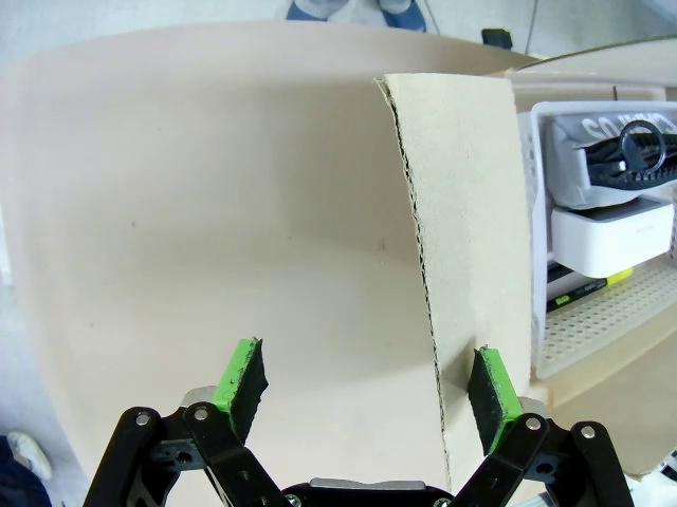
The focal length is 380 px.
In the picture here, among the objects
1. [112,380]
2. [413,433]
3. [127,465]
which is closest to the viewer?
[127,465]

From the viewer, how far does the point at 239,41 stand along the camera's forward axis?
0.24 metres

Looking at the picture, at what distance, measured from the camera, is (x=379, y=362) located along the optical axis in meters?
0.33

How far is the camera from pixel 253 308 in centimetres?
29.7

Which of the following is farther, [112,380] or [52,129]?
[112,380]

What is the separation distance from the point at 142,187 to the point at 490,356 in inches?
9.97

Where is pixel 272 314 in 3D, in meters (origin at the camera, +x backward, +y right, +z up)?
(-0.302, -0.053, -0.044)

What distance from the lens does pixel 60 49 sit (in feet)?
0.68

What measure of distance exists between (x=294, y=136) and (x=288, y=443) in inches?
10.91

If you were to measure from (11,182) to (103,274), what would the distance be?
0.12 meters

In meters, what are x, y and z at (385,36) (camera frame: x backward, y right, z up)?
(-0.259, 0.036, 0.171)

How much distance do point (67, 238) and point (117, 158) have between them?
0.08 meters

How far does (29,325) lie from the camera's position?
0.854ft

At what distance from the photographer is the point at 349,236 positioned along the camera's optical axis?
29.7 cm

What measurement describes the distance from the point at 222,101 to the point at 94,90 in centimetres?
10.3

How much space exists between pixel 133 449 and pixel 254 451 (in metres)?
0.29

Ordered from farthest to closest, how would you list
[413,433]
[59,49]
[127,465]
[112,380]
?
[413,433] → [112,380] → [59,49] → [127,465]

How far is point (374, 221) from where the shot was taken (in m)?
0.30

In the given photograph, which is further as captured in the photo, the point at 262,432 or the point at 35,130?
the point at 262,432

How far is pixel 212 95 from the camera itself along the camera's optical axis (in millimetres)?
248

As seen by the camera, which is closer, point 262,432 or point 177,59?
point 177,59

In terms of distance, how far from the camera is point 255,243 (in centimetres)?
28.4

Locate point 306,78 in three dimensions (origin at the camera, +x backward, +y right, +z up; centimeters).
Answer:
(-25.8, -2.4, 13.2)
